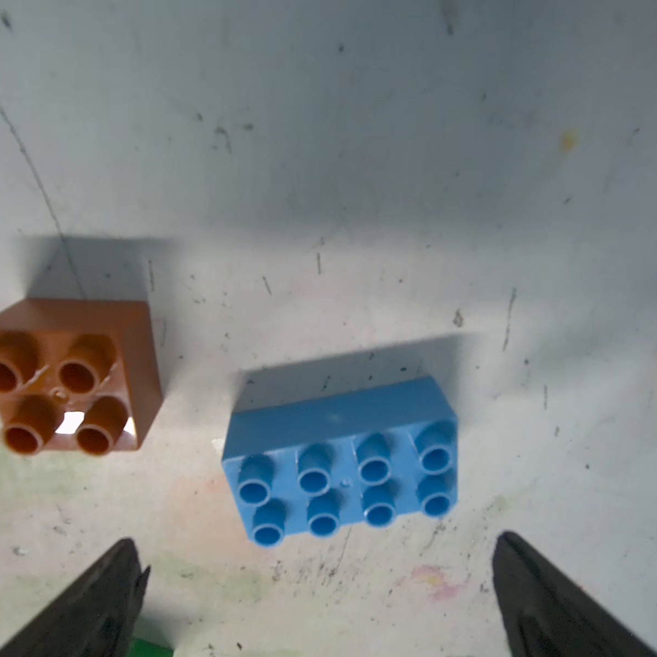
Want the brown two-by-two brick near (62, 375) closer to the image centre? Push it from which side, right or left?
Left
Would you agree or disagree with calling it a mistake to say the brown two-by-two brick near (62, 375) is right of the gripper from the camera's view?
Agree
